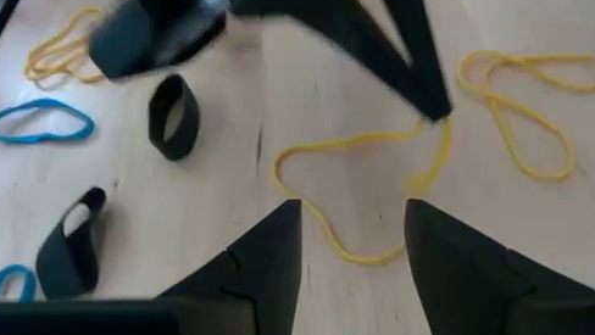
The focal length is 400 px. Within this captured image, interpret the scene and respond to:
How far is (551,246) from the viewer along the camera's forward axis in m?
0.173

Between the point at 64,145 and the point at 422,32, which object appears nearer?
the point at 422,32

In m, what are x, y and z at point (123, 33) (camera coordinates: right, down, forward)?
(-0.060, -0.047, 0.139)

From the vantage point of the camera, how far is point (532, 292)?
0.059m

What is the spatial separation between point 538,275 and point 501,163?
14.9cm

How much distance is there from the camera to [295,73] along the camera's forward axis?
0.848 feet

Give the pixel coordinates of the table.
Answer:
[439,129]

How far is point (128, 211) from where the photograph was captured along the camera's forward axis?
0.231 m

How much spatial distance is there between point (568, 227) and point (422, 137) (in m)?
0.082

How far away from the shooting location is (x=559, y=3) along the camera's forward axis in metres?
0.243

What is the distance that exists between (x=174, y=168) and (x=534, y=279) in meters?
0.209

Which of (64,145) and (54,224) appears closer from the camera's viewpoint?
(54,224)

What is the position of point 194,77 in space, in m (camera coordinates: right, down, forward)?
(-0.071, -0.063, 0.277)

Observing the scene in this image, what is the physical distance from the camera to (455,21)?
0.254m

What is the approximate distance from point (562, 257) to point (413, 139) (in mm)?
90

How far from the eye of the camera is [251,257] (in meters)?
0.072

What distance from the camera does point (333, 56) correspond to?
0.259m

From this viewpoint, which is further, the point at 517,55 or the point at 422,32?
the point at 517,55
